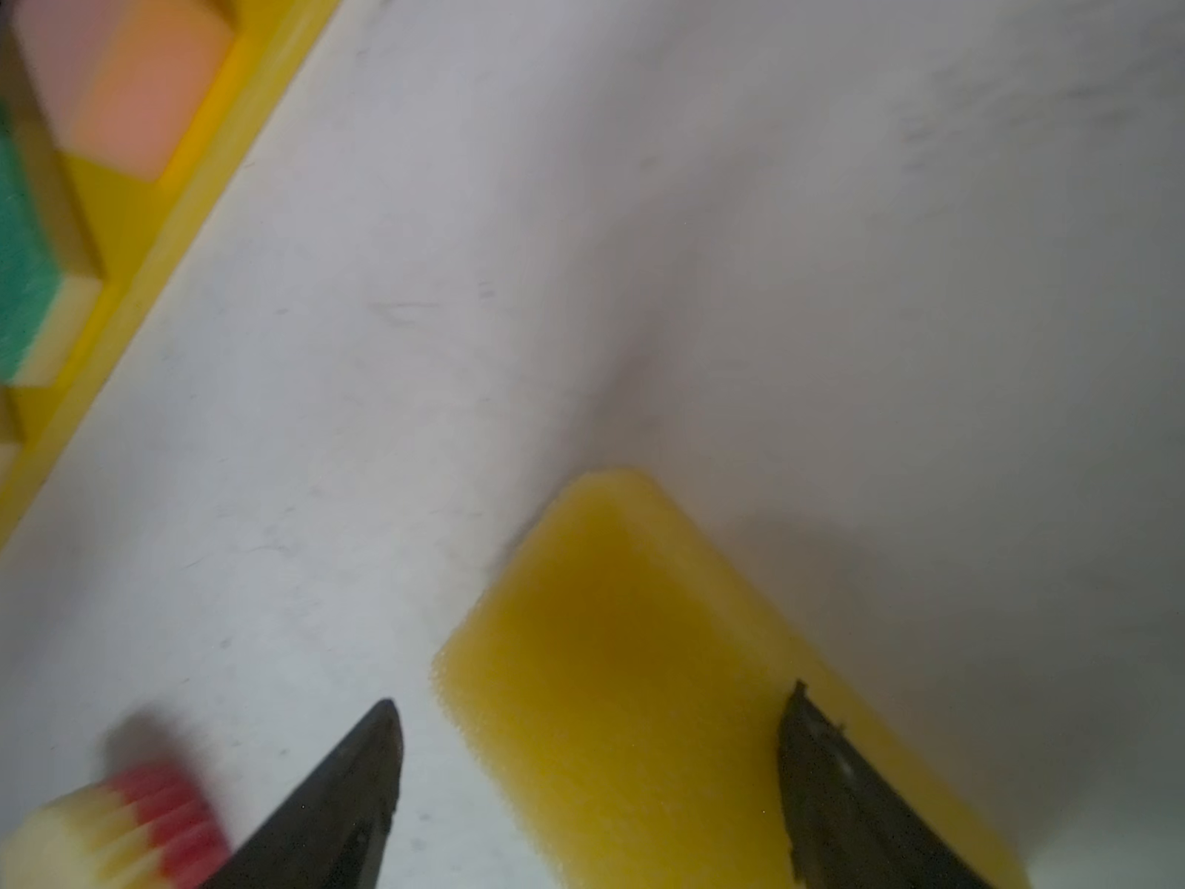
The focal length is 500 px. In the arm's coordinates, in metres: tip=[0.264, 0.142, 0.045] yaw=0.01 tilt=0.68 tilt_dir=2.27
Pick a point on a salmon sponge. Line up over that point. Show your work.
Salmon sponge: at (121, 60)
Where the gripper would land: (650, 653)
Offset right in the image ≈ -0.174 m
Offset up in the image ≈ 0.174 m
Image right, in the arm's axes = (cos(yaw), sin(yaw)) = (cos(0.01), sin(0.01)) = (1.000, 0.010)
Image up, in the arm's axes = (-sin(yaw), cos(yaw)) = (-0.010, 1.000)
Move = offset right · image right + offset up · image up = -0.174 · (1.000, 0.010) + 0.174 · (-0.010, 1.000) = (-0.176, 0.172) m
Target = tip + move = (0.264, 0.142) + (-0.176, 0.172) = (0.088, 0.314) m
Distance to move = √((-0.176)² + 0.172²) = 0.246 m
Lined up before the move (within 0.02 m)? 0.246 ≥ 0.02, so no
